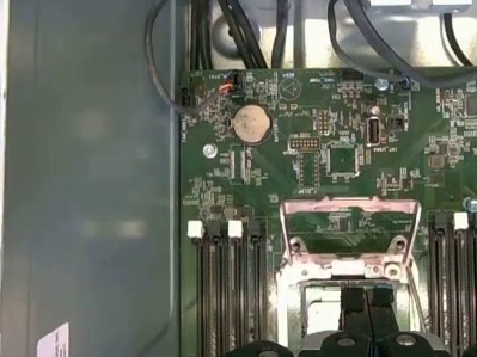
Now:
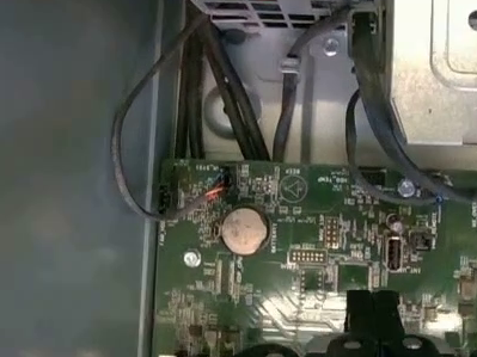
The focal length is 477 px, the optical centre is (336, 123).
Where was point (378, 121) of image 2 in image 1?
[351, 0]
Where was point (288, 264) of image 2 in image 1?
[289, 150]
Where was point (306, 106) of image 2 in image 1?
[297, 29]
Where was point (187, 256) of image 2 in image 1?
[205, 149]
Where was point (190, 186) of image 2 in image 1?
[205, 93]
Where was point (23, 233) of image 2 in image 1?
[95, 78]
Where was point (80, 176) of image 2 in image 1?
[126, 57]
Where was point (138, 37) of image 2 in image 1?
out of view
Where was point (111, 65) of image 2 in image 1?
out of view
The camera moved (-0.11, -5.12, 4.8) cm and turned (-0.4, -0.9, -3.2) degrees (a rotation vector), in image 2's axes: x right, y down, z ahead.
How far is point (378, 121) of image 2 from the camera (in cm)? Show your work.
Same point in image 1: (351, 0)
Lens distortion: small
Without the rotation = (351, 0) rotated by (0.4, 0.9, 3.2) degrees = (365, -2)
Shift in y = -2 - 121 = -123 px
Pixels from centre = -2 - 123 = -125 px
Depth = (focal length × move down - pixels from centre × move ahead) / shift = (477 × (-5.12) - (-125) × 4.8) / (-123) = (-2442.24 - (-600)) / (-123) = -1842.24 / (-123) = 15.0 cm
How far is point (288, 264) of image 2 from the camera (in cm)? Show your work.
Same point in image 1: (289, 150)
Lens distortion: small
Without the rotation = (289, 150) rotated by (0.4, 0.9, 3.2) degrees = (295, 144)
Shift in y = 144 - 264 = -120 px
Pixels from centre = 144 - 123 = 21 px
Depth = (focal length × move down - pixels from centre × move ahead) / shift = (477 × (-5.12) - 21 × 4.8) / (-120) = (-2442.24 - 100.8) / (-120) = -2543.04 / (-120) = 21.2 cm
